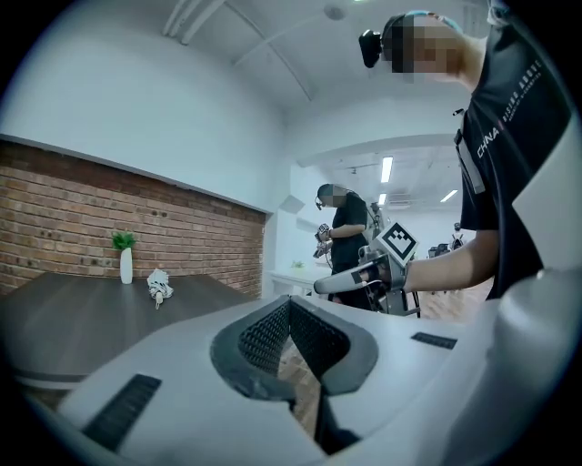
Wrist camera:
The z-distance from the camera to pixel [177, 298] is 0.52m.
The depth at pixel [185, 155] is 0.78m.
Subtracting the depth of pixel [188, 245] from that of pixel [314, 214] gives 1.76m.
The estimated depth of pixel [245, 146] from the camera is 1.25m.
Between pixel [288, 160] and pixel [371, 185], the lens is nearest to pixel [288, 160].
Between pixel [185, 155] and pixel [371, 185], the distance is 4.78m.
